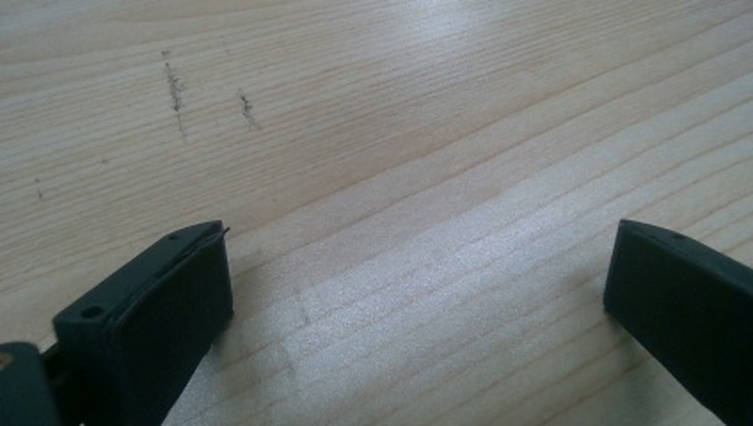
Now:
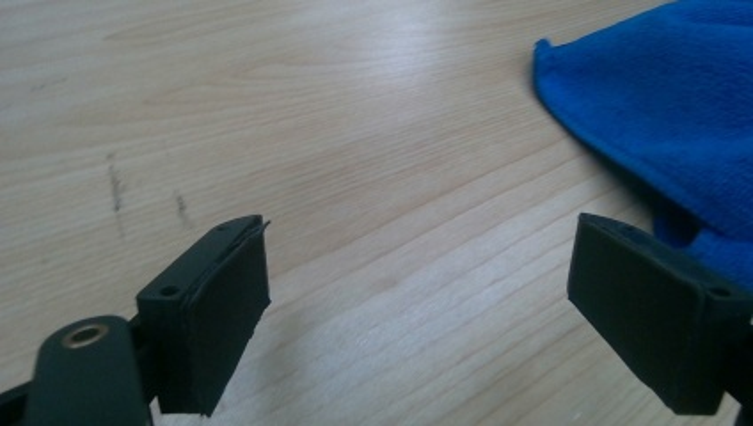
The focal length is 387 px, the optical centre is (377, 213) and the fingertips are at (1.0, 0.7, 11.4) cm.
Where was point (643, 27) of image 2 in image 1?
out of view
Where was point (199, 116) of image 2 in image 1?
[260, 10]
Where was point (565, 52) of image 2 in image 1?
out of view
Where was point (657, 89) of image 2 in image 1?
out of view
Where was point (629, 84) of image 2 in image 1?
out of view
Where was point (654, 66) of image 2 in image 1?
out of view
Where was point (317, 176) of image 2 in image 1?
[397, 75]
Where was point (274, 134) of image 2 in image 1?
[345, 29]
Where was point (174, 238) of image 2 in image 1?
[241, 140]
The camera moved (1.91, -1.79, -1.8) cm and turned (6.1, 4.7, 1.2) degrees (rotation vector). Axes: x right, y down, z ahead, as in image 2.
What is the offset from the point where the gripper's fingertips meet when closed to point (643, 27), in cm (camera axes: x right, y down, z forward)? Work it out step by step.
In image 1: out of view, so can't triangulate
Depth by eye ≈ 16.7 cm
Right of the camera ≈ 11.7 cm
Down from the camera ≈ -8.1 cm
Offset = (right, down, depth) - fingertips = (11.7, -8.1, 16.7) - (1.0, 0.7, 11.4) = (10.7, -8.8, 5.3) cm
Is that point where the fingertips would close? no
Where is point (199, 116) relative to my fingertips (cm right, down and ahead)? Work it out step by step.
In image 1: (260, 10)
Lens distortion: small
With the camera's turn undone = (260, 10) rotated by (-6.1, -4.7, -1.2) degrees = (227, 58)
Parallax in y = 58 - 116 = -58 px
Pixels from centre = 58 - 213 = -155 px
Depth = (focal length · move down - pixels from centre · move ahead) / parallax = (387 · (-1.79) - (-155) · (-1.8)) / (-58) = (-692.73 - 279) / (-58) = -971.73 / (-58) = 16.8 cm
Right of the camera = (x - centre x) · depth / focal length = (199 - 377) · 16.8 / 387 = -7.7 cm
Down from the camera = (y - centre y) · depth / focal length = (116 - 213) · 16.8 / 387 = -4.2 cm
Offset = (right, down, depth) - fingertips = (-7.7, -4.2, 16.8) - (1.0, 0.7, 11.4) = (-8.7, -4.9, 5.4) cm
Is that point where the fingertips would close? no
